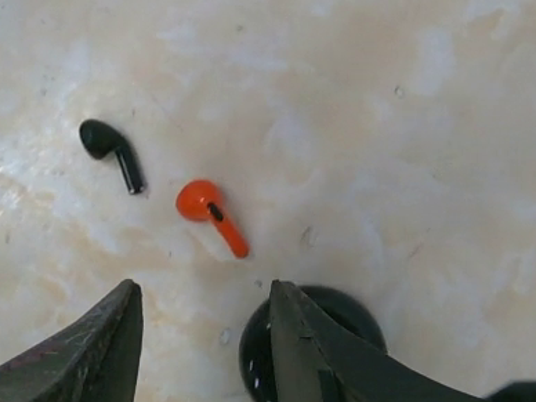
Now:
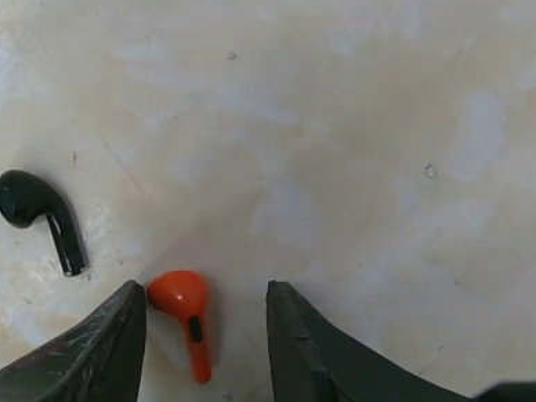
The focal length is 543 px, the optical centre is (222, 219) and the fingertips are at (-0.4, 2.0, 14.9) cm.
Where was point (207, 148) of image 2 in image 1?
[226, 94]
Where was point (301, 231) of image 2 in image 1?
[303, 147]
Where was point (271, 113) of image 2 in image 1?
[271, 64]
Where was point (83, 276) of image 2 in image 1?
[142, 196]
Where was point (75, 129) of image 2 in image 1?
[133, 92]
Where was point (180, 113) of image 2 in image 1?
[205, 72]
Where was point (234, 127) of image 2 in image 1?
[244, 77]
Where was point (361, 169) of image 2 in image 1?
[343, 96]
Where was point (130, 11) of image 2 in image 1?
[166, 7]
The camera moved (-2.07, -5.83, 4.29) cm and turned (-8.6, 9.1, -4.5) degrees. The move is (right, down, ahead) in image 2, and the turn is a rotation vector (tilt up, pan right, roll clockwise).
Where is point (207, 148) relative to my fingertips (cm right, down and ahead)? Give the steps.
In image 1: (226, 94)
Lens distortion: small
With the camera's turn undone = (226, 94) rotated by (8.6, -9.1, 4.5) degrees = (151, 0)
Shift in y = 0 − 148 = -148 px
Pixels from centre = 0 − 219 = -219 px
Depth = (focal length × move down − pixels from centre × move ahead) / shift = (543 × (-5.83) − (-219) × 4.29) / (-148) = (-3165.69 − (-939.51)) / (-148) = -2226.18 / (-148) = 15.0 cm
Right of the camera = (x − centre x) × depth / focal length = (207 − 222) × 15.0 / 543 = -0.4 cm
Down from the camera = (y − centre y) × depth / focal length = (148 − 219) × 15.0 / 543 = -2.0 cm
Offset = (right, down, depth) − fingertips = (-0.4, -2.0, 15.0) − (-0.4, 2.0, 14.9) = (0.0, -4.0, 0.1) cm
If I closed now, would that point be between the fingertips? no
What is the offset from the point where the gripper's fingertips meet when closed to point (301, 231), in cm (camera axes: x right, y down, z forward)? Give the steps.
In image 1: (303, 147)
Lens distortion: small
With the camera's turn undone = (303, 147) rotated by (8.6, -9.1, 4.5) degrees = (226, 66)
Shift in y = 66 − 231 = -165 px
Pixels from centre = 66 − 219 = -153 px
Depth = (focal length × move down − pixels from centre × move ahead) / shift = (543 × (-5.83) − (-153) × 4.29) / (-165) = (-3165.69 − (-656.37)) / (-165) = -2509.32 / (-165) = 15.2 cm
Right of the camera = (x − centre x) × depth / focal length = (301 − 222) × 15.2 / 543 = 2.2 cm
Down from the camera = (y − centre y) × depth / focal length = (231 − 219) × 15.2 / 543 = 0.3 cm
Offset = (right, down, depth) − fingertips = (2.2, 0.3, 15.2) − (-0.4, 2.0, 14.9) = (2.6, -1.7, 0.3) cm
If I closed now, would that point be between the fingertips? maybe
